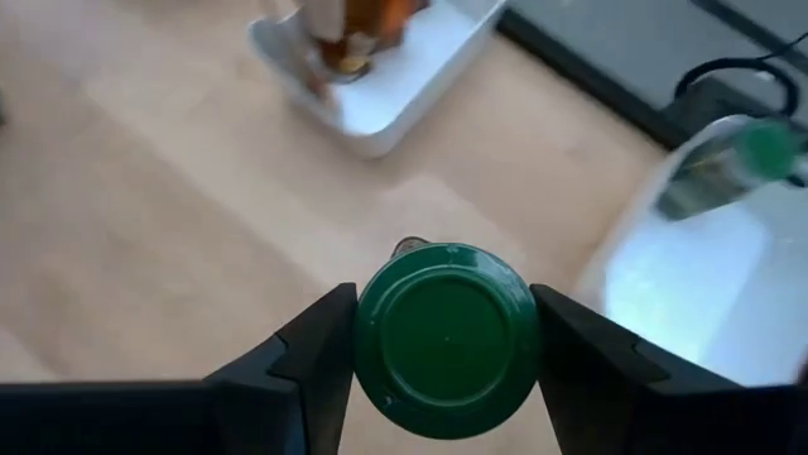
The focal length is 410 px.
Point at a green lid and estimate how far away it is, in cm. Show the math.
Pixel: (764, 143)
Edge pixels: (752, 123), (785, 176)
Apparent size = √((785 − 752)² + (176 − 123)²) = 62 px
Real size ≈ 4.3 cm
Depth = focal length × real size ÷ apparent size = 410 × 4.3 ÷ 62 = 28.4 cm
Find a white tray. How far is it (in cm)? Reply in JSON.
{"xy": [383, 103], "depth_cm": 39.4}
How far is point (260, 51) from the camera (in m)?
0.325
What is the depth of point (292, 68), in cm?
32.9
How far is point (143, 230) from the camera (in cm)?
37.0
